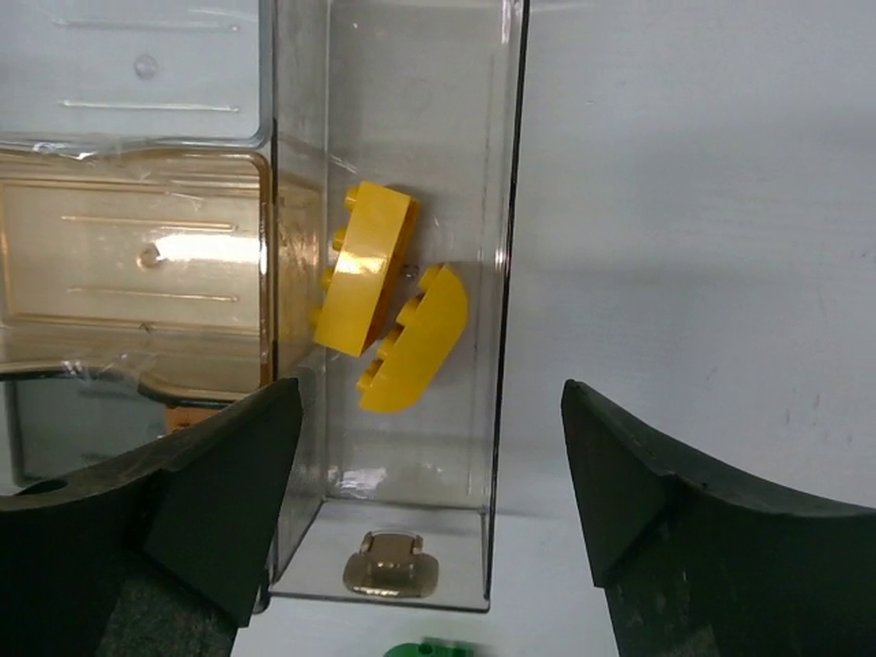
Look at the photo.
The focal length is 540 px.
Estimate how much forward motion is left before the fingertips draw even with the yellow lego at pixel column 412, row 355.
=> 3.9 centimetres
